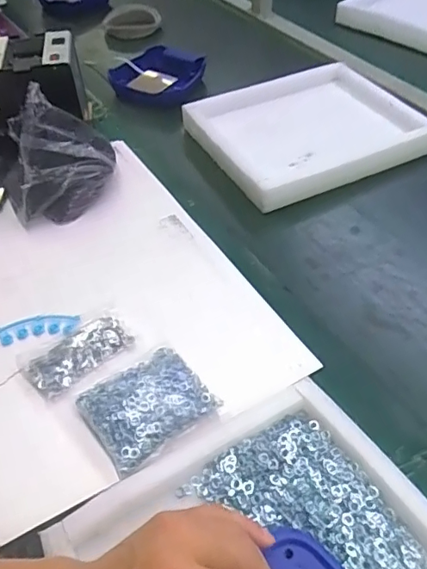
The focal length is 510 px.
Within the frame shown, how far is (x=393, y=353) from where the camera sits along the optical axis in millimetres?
586

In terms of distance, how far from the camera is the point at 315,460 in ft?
1.545

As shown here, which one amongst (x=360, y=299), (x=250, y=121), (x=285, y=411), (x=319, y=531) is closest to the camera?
(x=319, y=531)

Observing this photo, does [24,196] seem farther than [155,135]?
No

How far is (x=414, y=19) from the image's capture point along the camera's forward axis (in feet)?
3.545

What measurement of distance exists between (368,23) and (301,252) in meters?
0.672

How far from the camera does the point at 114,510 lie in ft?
1.462

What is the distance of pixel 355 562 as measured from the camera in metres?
0.416

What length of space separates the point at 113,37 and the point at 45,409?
979mm

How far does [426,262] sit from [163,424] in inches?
16.56

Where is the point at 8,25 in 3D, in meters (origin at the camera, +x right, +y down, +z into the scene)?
(-0.569, -0.718, 1.419)

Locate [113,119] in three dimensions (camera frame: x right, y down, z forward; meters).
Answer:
(-0.194, -0.321, 0.990)

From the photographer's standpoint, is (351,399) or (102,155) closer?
(351,399)

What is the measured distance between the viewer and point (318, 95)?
92.8 cm

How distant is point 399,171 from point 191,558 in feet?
2.265

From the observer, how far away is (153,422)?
0.508m

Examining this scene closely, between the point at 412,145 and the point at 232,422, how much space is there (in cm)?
56.0

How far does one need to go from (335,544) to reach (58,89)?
80.9 cm

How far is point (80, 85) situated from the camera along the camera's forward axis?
3.015 feet

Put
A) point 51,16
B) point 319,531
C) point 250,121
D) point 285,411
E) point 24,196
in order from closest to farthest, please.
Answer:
point 319,531 < point 285,411 < point 24,196 < point 250,121 < point 51,16

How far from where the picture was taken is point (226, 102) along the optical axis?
3.048 feet

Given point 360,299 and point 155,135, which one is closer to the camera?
point 360,299

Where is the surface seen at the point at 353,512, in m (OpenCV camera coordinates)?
(0.121, 0.198, 0.438)
